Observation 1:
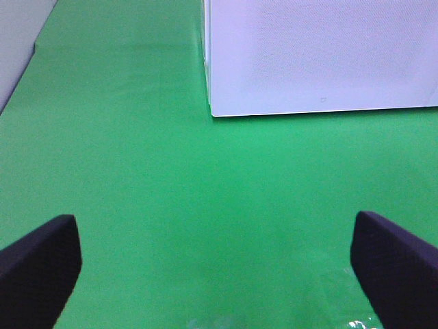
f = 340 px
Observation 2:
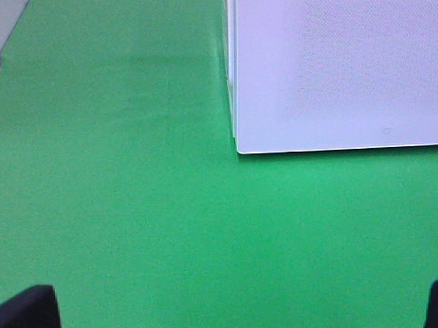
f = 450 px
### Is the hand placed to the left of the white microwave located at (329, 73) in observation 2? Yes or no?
Yes.

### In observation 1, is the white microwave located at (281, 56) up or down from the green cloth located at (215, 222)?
up

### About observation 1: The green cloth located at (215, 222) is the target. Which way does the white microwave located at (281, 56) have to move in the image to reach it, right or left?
left

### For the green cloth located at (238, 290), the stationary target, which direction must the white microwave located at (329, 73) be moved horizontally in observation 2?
left

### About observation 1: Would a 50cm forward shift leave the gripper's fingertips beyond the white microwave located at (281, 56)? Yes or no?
Yes.

